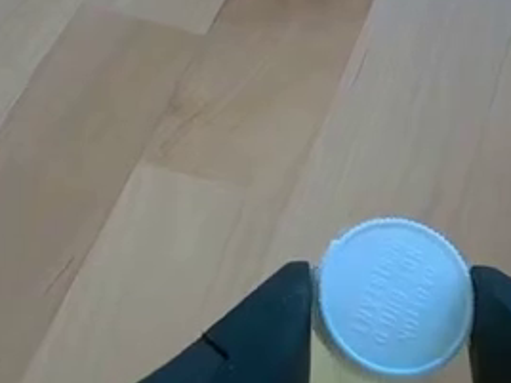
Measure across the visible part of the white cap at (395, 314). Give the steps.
Actual span ≈ 2.6 cm
Opposite edges: (395, 220), (395, 378)
Span in the image = 378 - 220 = 158 px
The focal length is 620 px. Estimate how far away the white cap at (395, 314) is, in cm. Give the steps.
Distance = focal length · actual span / span in the image = 620 · 2.6 / 158 = 10.2 cm
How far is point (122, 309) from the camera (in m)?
0.166
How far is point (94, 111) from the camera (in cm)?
19.3
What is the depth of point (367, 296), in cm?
9.9
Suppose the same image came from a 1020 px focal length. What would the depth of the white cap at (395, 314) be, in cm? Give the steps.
Distance = focal length · actual span / span in the image = 1020 · 2.6 / 158 = 16.8 cm
